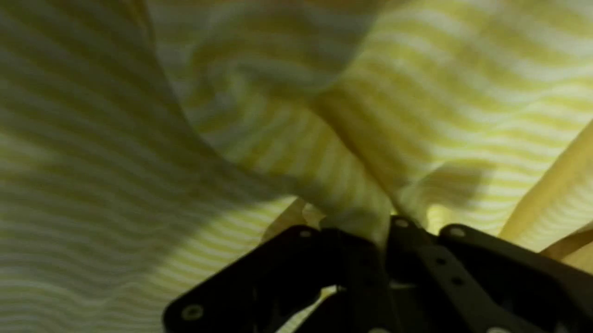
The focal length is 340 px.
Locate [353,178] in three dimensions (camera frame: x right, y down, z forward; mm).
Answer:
(20, 4, 122)

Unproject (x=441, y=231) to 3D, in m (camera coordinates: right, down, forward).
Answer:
(0.052, 0.023, 0.122)

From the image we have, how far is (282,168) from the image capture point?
11.7cm

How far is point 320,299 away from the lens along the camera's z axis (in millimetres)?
129

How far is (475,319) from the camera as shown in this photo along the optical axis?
0.073 m

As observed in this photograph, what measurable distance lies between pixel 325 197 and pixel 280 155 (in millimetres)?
22

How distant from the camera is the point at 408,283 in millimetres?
104

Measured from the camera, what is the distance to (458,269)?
0.094 m

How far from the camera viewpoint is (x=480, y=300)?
79mm

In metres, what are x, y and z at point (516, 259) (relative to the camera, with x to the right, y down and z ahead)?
(0.067, 0.028, 0.104)

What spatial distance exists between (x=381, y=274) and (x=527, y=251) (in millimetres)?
54

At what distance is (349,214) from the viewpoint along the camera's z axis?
12.1cm

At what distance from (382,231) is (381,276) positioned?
0.105ft

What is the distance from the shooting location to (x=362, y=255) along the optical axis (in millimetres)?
101

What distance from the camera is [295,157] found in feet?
0.385

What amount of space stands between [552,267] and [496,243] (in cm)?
1.6
